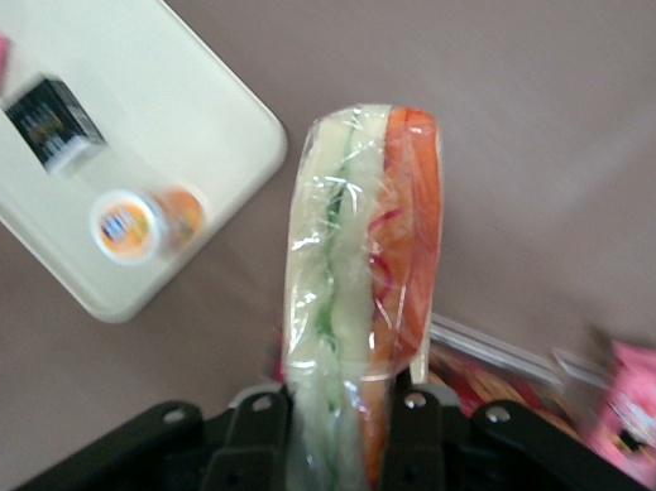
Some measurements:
Input: If a scanner moves across this frame left to right, which of the sandwich or the small black packet at (53, 124) gets scanned earlier?
Output: the small black packet
Input: If I put my fingers on the left side of the sandwich, from the camera's view, are they between the sandwich and the orange-lidded cup?
Output: yes
Input: Which way, right or left, should the robot turn its wrist to bring the orange-lidded cup to the middle of the picture?
Output: left
Input: Would the sandwich need a longer hook than the small black packet at (53, 124) to pull it in to the camera?
Output: no
Input: Stitching this image onto the right end of a panorama, would the cream-beige tray at (119, 104) sit nearer the stitch line than the far edge?
Output: yes
